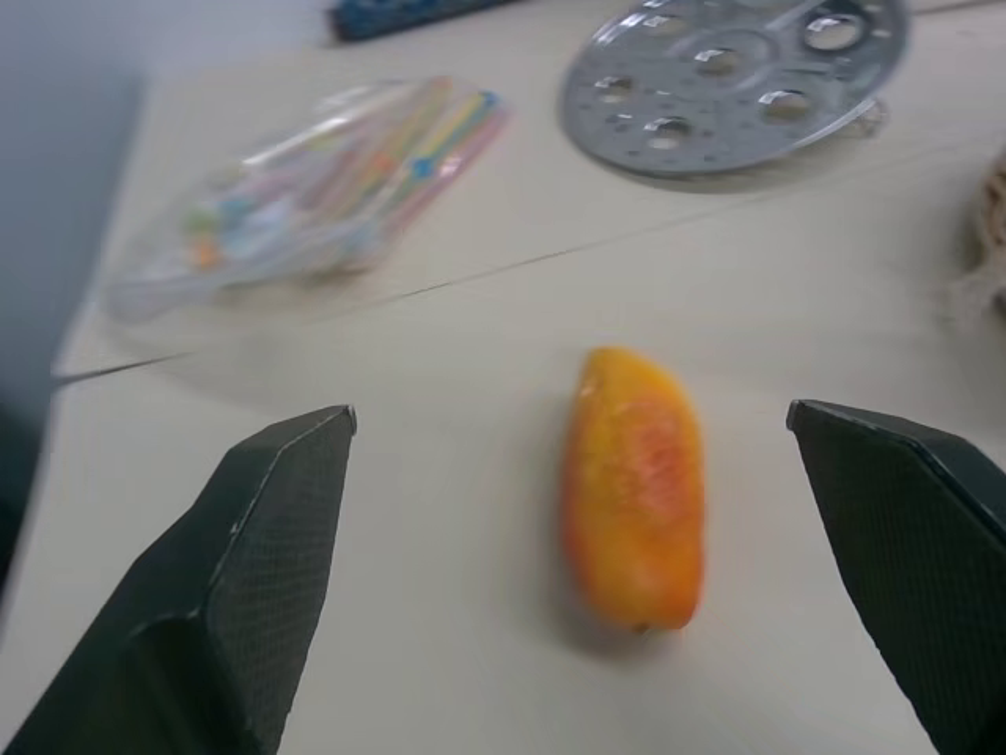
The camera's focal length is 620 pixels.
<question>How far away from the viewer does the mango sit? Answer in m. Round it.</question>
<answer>Around 0.23 m.</answer>
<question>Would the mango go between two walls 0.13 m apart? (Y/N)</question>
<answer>Y.</answer>
